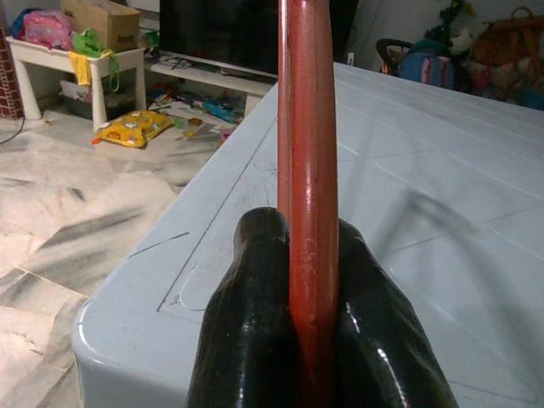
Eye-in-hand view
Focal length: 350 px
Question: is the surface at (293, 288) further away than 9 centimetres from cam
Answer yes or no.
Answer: no

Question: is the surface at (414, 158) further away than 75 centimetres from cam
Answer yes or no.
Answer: no

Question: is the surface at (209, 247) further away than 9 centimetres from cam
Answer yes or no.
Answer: yes

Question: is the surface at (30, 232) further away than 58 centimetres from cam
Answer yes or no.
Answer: yes

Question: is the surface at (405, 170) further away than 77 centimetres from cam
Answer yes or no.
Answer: no

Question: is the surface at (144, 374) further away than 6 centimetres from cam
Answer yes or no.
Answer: yes

